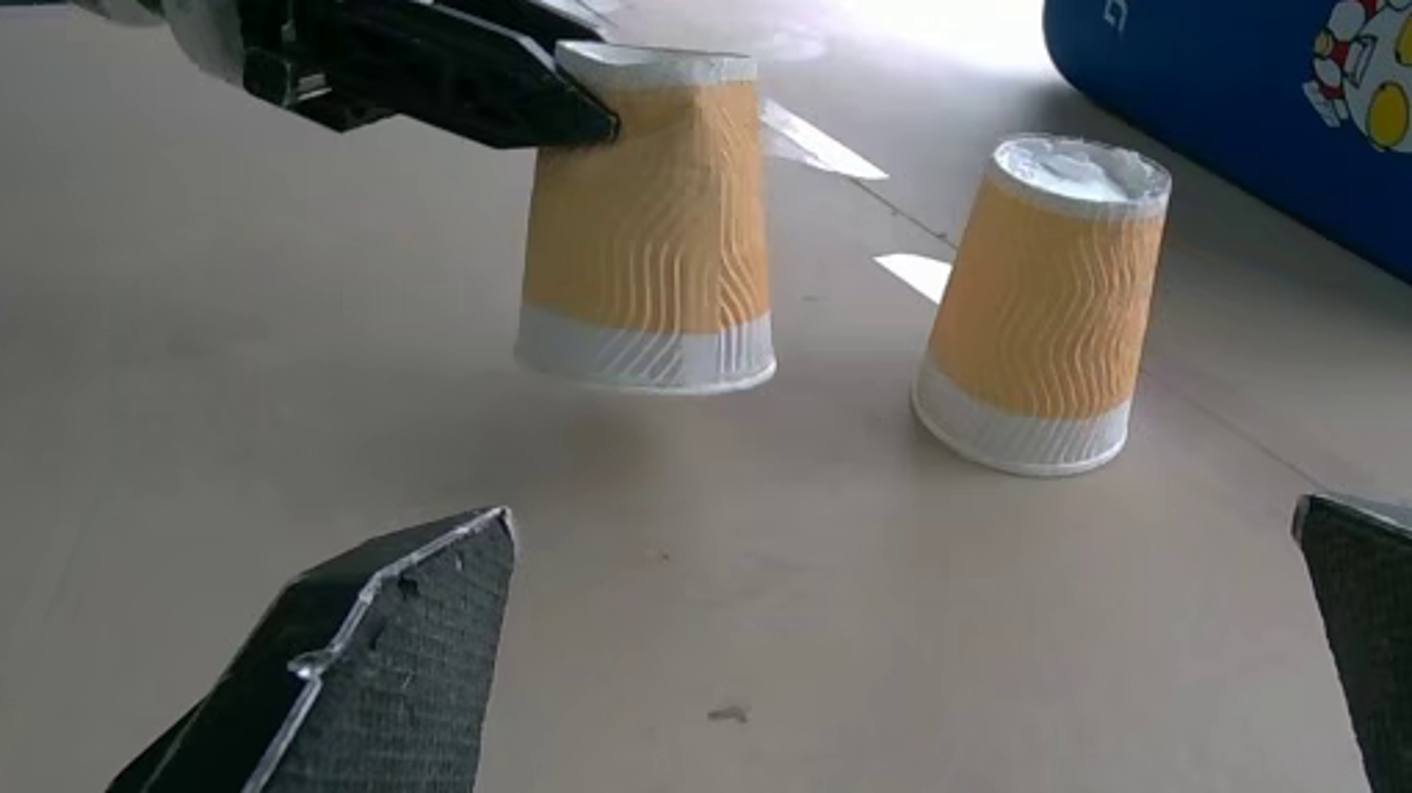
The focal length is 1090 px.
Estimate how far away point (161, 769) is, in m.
0.061
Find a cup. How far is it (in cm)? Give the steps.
Location: (1034, 346)
Edges: (1009, 472), (1069, 140)
Size in the image = sqrt((1069 - 1009)^2 + (472 - 140)^2) = 337 px
Real size: about 10.0 cm
Distance from the camera = focal length * real size / size in the image = 1090 * 10.0 / 337 = 32.3 cm
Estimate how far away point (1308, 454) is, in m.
0.346
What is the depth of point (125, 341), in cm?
33.2
